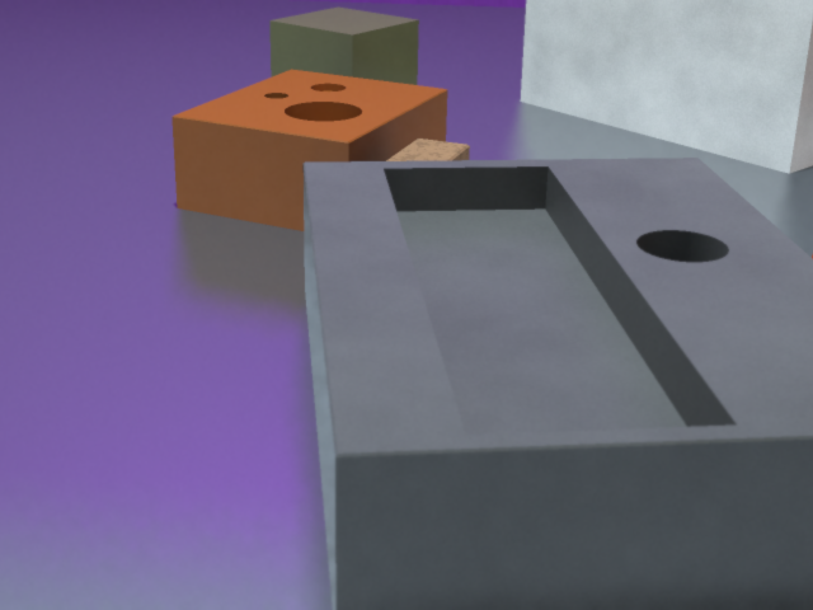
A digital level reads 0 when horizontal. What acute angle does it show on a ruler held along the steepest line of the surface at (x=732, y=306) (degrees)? 0°
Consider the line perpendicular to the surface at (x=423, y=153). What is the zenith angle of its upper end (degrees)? 0°
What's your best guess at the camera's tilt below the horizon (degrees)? 24°
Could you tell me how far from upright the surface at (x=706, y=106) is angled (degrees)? 0°
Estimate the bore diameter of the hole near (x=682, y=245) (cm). 2.4 cm
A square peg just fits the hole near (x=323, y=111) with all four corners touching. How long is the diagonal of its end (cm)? 3.0 cm
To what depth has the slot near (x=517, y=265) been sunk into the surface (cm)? 1.4 cm
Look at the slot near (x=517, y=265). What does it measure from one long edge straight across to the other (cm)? 5.3 cm
